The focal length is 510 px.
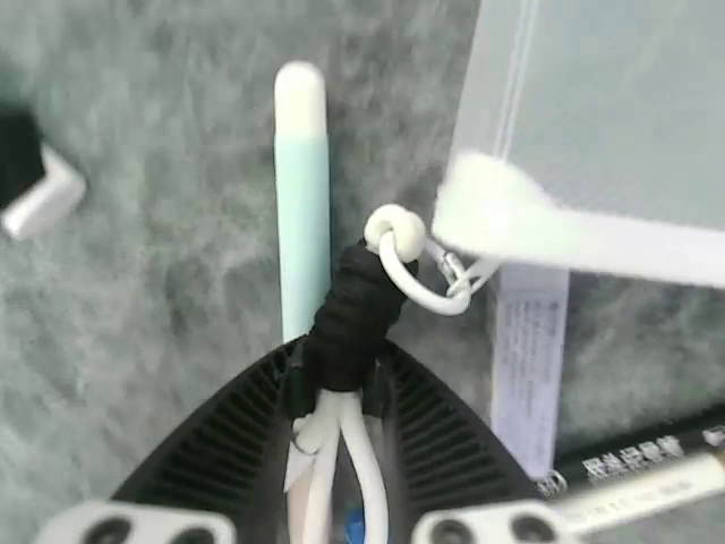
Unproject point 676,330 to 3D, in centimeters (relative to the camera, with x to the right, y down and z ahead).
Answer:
(7.6, 1.5, 12.9)

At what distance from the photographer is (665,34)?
109mm

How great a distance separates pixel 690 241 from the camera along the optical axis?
122 millimetres

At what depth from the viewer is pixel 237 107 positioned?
118 mm

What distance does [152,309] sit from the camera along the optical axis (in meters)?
0.13

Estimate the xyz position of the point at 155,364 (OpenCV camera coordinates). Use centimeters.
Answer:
(-5.9, 2.5, 13.8)

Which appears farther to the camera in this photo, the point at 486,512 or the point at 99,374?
the point at 99,374

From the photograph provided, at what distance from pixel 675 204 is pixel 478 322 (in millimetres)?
53

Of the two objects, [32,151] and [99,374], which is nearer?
[32,151]

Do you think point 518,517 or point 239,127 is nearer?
point 518,517

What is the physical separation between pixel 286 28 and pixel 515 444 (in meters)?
0.12

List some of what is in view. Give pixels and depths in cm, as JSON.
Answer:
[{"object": "pen", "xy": [304, 205], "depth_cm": 11.9}]

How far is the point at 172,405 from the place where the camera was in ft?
0.46

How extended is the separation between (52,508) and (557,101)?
7.11 inches

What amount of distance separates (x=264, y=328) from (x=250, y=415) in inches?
1.46

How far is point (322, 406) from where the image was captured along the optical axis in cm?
12.3

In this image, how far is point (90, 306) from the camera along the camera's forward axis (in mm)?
134

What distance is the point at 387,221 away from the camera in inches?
4.34
